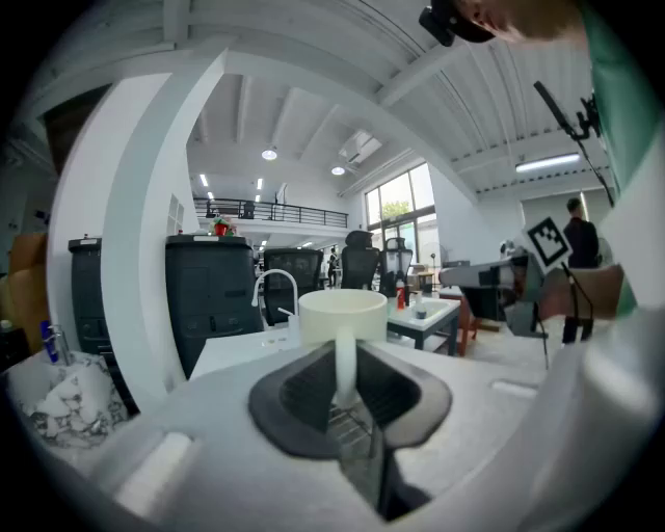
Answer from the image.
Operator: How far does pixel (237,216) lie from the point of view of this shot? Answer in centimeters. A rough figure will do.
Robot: 516 cm from the camera.
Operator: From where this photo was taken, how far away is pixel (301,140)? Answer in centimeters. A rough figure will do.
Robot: Looks like 503 cm.
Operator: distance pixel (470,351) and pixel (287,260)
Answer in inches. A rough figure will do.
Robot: Looks like 98 in.
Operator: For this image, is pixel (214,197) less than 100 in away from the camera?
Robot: nope
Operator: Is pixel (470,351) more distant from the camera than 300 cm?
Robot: nope
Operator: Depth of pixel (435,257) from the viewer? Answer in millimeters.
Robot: Roughly 4571 mm from the viewpoint.
